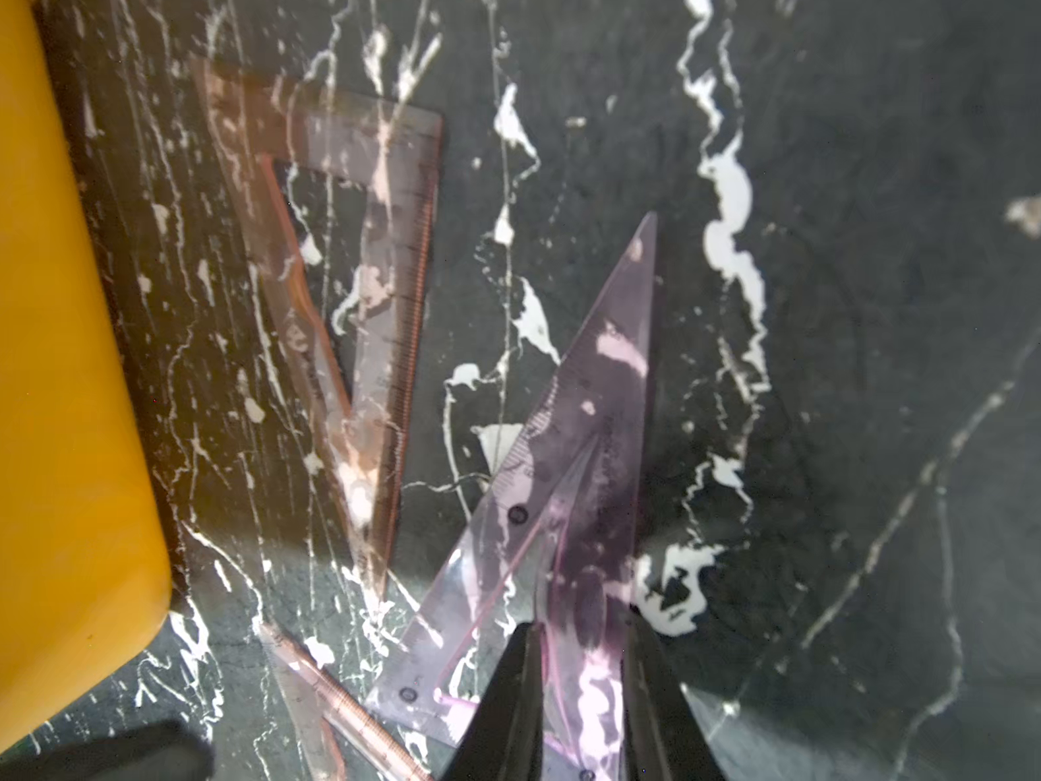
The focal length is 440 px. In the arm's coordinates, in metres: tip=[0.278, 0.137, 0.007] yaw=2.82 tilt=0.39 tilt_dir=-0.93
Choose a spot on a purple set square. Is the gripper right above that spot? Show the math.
Purple set square: pixel (587, 413)
Going straight down, the gripper lands at: (587, 643)
Offset right in the picture ≈ 0.001 m
Offset up in the picture ≈ 0.049 m
Picture right, in the arm's axes = (cos(yaw), sin(yaw)) = (cos(2.82), sin(2.82)) = (-0.949, 0.316)
Picture up, in the arm's axes = (-sin(yaw), cos(yaw)) = (-0.316, -0.949)
Move = offset right * picture right + offset up * picture up = 0.001 * (-0.949, 0.316) + 0.049 * (-0.316, -0.949) = (-0.016, -0.046) m
New position = tip + move = (0.278, 0.137) + (-0.016, -0.046) = (0.262, 0.091) m
Length of the move = sqrt((-0.016)^2 + (-0.046)^2) = 0.049 m
Lined up (within 0.02 m)? 0.049 >= 0.02, so no
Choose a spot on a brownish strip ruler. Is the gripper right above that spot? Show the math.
Brownish strip ruler: pixel (341, 701)
Going straight down, the gripper lands at: (587, 643)
Offset right in the picture ≈ -0.076 m
Offset up in the picture ≈ -0.042 m
Picture right, in the arm's axes = (cos(yaw), sin(yaw)) = (cos(2.82), sin(2.82)) = (-0.949, 0.316)
Picture up, in the arm's axes = (-sin(yaw), cos(yaw)) = (-0.316, -0.949)
Move = offset right * picture right + offset up * picture up = -0.076 * (-0.949, 0.316) + (-0.042) * (-0.316, -0.949) = (0.085, 0.016) m
New position = tip + move = (0.278, 0.137) + (0.085, 0.016) = (0.363, 0.153) m
Length of the move = sqrt(0.085^2 + 0.016^2) = 0.086 m
Lined up (within 0.02 m)? 0.086 >= 0.02, so no
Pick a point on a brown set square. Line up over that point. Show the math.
Brown set square: pixel (394, 265)
Going straight down, the gripper lands at: (587, 643)
Offset right in the picture ≈ -0.040 m
Offset up in the picture ≈ 0.073 m
Picture right, in the arm's axes = (cos(yaw), sin(yaw)) = (cos(2.82), sin(2.82)) = (-0.949, 0.316)
Picture up, in the arm's axes = (-sin(yaw), cos(yaw)) = (-0.316, -0.949)
Move = offset right * picture right + offset up * picture up = -0.040 * (-0.949, 0.316) + 0.073 * (-0.316, -0.949) = (0.015, -0.082) m
New position = tip + move = (0.278, 0.137) + (0.015, -0.082) = (0.293, 0.055) m
Length of the move = sqrt(0.015^2 + (-0.082)^2) = 0.083 m
Lined up already (within 0.02 m)? 0.083 >= 0.02, so no
